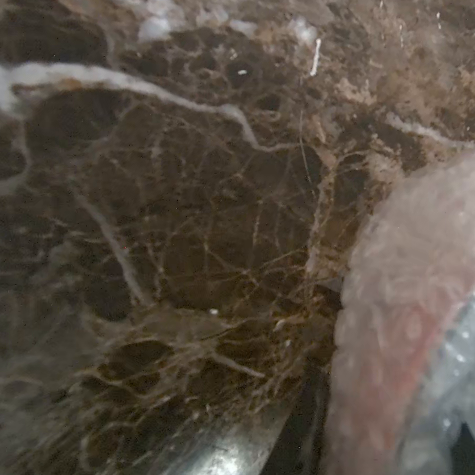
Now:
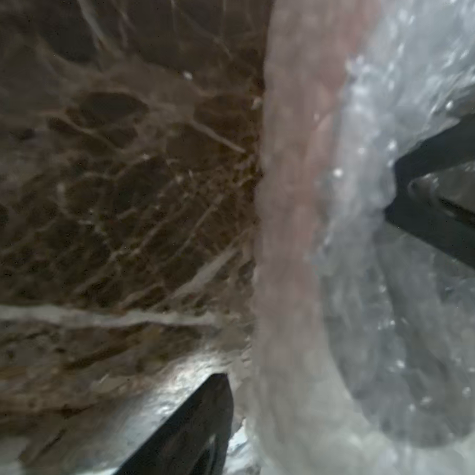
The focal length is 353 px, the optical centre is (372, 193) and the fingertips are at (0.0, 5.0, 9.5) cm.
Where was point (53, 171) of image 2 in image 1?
[79, 427]
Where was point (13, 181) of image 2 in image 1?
[43, 443]
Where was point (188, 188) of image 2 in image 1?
[204, 423]
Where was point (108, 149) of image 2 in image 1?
[131, 397]
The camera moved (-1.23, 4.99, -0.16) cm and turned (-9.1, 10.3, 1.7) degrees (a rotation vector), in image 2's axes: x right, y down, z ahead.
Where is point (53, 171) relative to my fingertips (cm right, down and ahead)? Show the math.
In image 1: (79, 427)
Lens distortion: small
Corrected for the turn = (79, 427) rotated by (9.1, -10.3, -1.7) degrees = (-2, 396)
Shift in y = 396 - 171 = 225 px
Pixels from centre = 396 - 193 = 203 px
Depth = (focal length × move down - pixels from centre × move ahead) / shift = (353 × 4.99 - 203 × (-0.16)) / 225 = (1761.47 - (-32.48)) / 225 = 1793.95 / 225 = 8.0 cm
Right of the camera = (x - centre x) × depth / focal length = (53 - 372) × 8.0 / 353 = -7.2 cm
Down from the camera = (y - centre y) × depth / focal length = (171 - 193) × 8.0 / 353 = -0.5 cm
Offset = (right, down, depth) - fingertips = (-7.2, -0.5, 8.0) - (0.0, 5.0, 9.5) = (-7.2, -5.5, -1.5) cm
Would closing now pinch that exact spot? no
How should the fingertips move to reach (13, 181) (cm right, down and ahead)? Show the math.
In image 1: (43, 443)
Lens distortion: small
Corrected for the turn = (43, 443) rotated by (9.1, -10.3, -1.7) degrees = (-44, 417)
Shift in y = 417 - 181 = 236 px
Pixels from centre = 417 - 193 = 224 px
Depth = (focal length × move down - pixels from centre × move ahead) / shift = (353 × 4.99 - 224 × (-0.16)) / 236 = (1761.47 - (-35.84)) / 236 = 1797.31 / 236 = 7.6 cm
Right of the camera = (x - centre x) × depth / focal length = (13 - 372) × 7.6 / 353 = -7.7 cm
Down from the camera = (y - centre y) × depth / focal length = (181 - 193) × 7.6 / 353 = -0.3 cm
Offset = (right, down, depth) - fingertips = (-7.7, -0.3, 7.6) - (0.0, 5.0, 9.5) = (-7.7, -5.3, -1.9) cm
Would closing now pinch that exact spot? no
